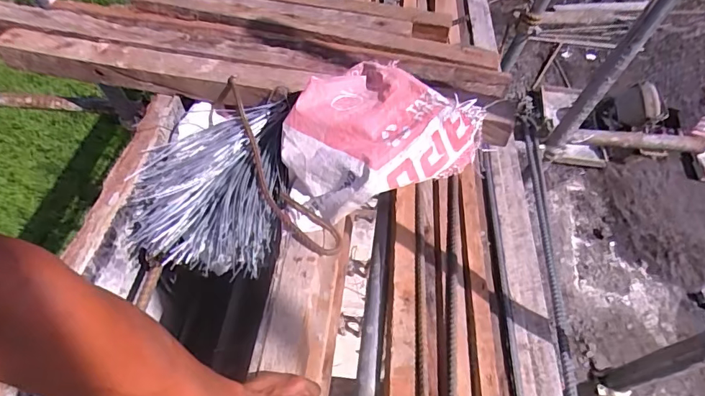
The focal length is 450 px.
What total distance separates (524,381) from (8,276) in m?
0.86

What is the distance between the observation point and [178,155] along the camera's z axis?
2.286ft

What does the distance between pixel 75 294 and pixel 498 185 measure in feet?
3.39

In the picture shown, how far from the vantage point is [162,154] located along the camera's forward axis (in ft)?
2.26

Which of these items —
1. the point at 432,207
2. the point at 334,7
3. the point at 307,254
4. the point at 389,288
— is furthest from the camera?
the point at 432,207

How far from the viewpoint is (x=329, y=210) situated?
597mm

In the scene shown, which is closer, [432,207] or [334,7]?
[334,7]

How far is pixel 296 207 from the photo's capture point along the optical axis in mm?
613

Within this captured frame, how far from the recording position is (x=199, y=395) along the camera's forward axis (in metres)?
0.37

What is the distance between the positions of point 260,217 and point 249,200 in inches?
1.10

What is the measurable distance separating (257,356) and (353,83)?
382 millimetres

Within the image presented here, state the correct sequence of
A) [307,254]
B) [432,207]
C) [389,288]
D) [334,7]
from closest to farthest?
[307,254]
[334,7]
[389,288]
[432,207]

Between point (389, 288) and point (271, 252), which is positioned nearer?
point (271, 252)

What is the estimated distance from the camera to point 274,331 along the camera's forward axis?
0.53 meters

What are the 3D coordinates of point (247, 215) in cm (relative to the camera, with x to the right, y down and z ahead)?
(-14.0, 2.4, 61.2)

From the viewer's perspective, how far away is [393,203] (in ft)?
3.46

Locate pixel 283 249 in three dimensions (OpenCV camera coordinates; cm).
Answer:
(-9.0, 6.7, 59.0)

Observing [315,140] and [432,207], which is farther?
[432,207]

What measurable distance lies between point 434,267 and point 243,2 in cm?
65.0

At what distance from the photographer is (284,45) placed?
2.560 ft

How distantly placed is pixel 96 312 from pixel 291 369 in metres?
0.26

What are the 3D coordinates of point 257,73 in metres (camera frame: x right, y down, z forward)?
(-0.151, -0.198, 0.730)

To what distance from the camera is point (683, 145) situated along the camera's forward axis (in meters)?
1.29
